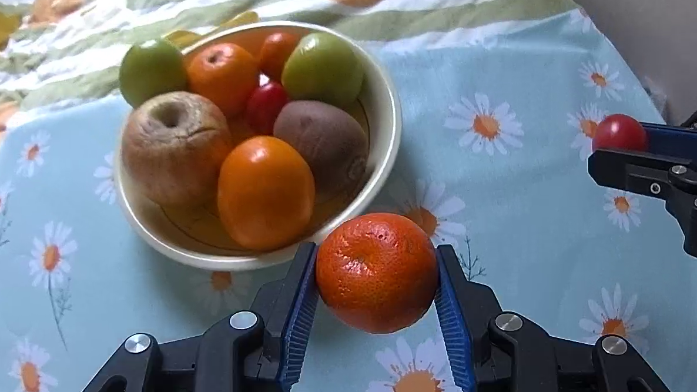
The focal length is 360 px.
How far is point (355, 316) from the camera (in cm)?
9.8
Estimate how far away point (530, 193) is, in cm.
23.9
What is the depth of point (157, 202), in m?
0.18
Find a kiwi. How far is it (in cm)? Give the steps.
Location: (321, 146)
Edge pixels: (294, 101), (357, 182)
Span in pixels = √((357 - 294)² + (182 - 101)²) = 103 px
Actual span ≈ 6.3 cm
Distance from the camera = focal length × actual span / span in pixels = 360 × 6.3 / 103 = 22.0 cm
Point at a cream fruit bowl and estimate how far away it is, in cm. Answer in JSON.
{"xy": [386, 131], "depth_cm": 22.7}
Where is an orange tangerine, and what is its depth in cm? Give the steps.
Location: (377, 272)
Edge pixels: (317, 283), (436, 264)
Span in pixels = √((436 - 317)² + (283 - 264)²) = 121 px
Actual span ≈ 3.6 cm
Distance from the camera = focal length × actual span / span in pixels = 360 × 3.6 / 121 = 10.7 cm
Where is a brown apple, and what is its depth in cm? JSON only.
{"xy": [177, 146], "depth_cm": 17.1}
